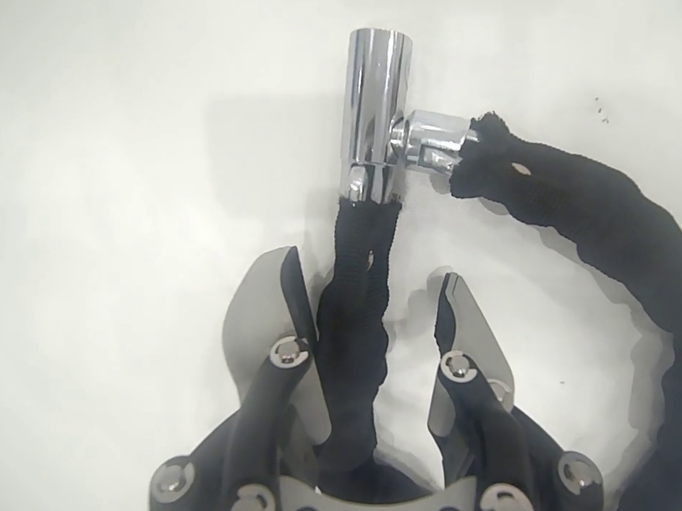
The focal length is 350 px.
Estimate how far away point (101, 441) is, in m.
0.172
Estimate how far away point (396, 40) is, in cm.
8.9
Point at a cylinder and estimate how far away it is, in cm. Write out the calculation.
Location: (380, 55)
Endpoints: (369, 200), (381, 30)
Apparent size = √((381 − 369)² + (200 − 30)²) = 170 px
Real size ≈ 4.4 cm
Distance from the camera = focal length × real size ÷ apparent size = 350 × 4.4 ÷ 170 = 9.1 cm
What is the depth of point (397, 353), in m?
0.142
